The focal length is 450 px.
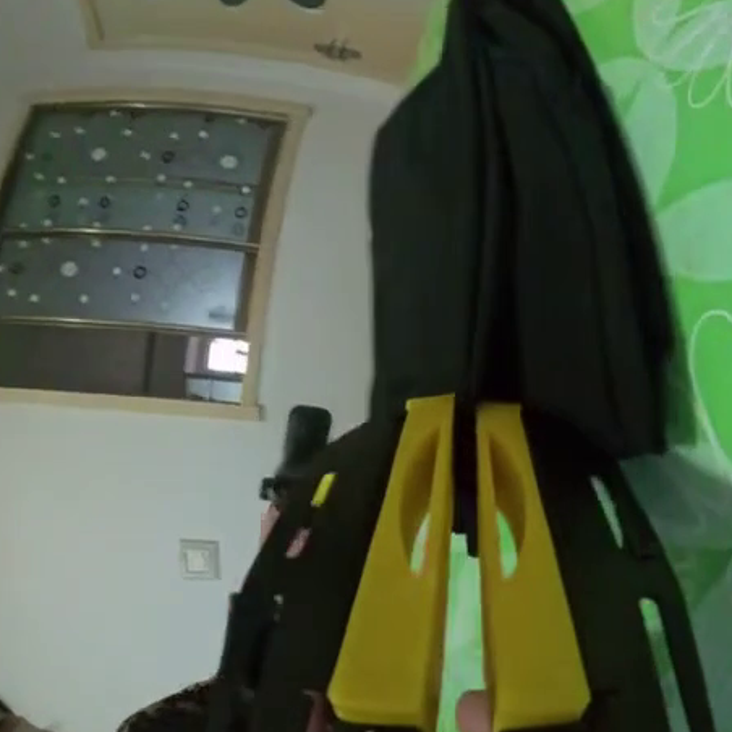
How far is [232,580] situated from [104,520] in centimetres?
64.3

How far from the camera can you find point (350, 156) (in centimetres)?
219.2

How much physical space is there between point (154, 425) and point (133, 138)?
1.390 metres

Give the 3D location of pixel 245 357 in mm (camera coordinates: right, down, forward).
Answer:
(-545, -50, 2072)

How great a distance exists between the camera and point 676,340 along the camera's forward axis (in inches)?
5.26

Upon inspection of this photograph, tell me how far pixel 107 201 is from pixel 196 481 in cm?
137.8

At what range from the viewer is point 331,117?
218.9 centimetres

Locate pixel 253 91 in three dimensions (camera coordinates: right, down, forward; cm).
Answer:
(-61.6, -138.7, 214.2)

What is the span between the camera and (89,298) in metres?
1.972

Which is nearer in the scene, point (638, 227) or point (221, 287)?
point (638, 227)

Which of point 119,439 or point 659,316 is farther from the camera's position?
point 119,439

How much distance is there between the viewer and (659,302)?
0.461ft

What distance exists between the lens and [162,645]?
178.8cm

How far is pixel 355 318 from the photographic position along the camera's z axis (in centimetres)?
213.4

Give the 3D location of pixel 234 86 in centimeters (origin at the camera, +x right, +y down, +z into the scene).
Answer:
(-71.6, -141.6, 212.6)

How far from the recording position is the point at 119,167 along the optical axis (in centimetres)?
203.1

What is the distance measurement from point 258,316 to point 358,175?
0.821 m

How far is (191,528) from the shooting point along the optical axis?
191.2 cm

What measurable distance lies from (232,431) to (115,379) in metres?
0.591

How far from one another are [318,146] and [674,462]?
7.713 ft

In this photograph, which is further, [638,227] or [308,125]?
[308,125]
